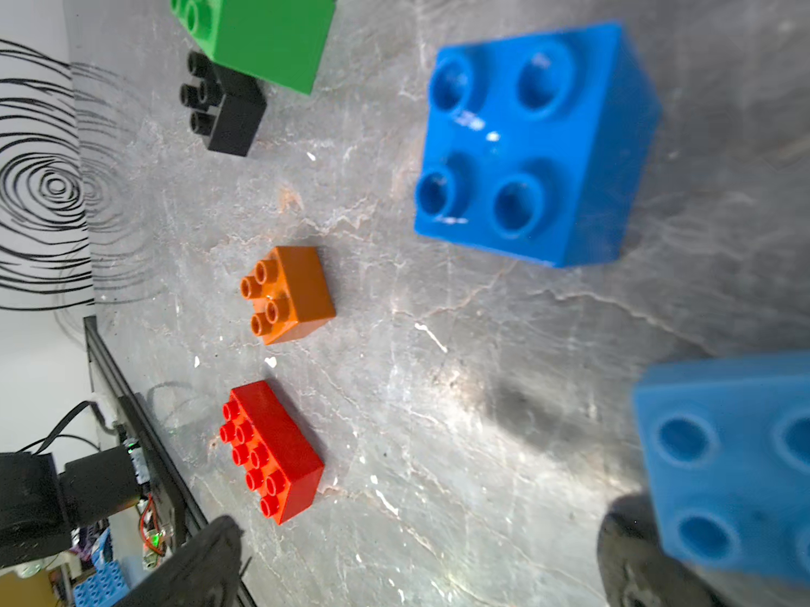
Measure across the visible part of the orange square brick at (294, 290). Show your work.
Actual size ≈ 3.5 cm
Endpoints: (252, 303), (325, 281)
Size in the image = √((325 − 252)² + (303 − 281)²) = 76 px
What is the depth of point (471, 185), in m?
0.07
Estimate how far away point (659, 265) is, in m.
0.08
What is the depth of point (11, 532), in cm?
29.5
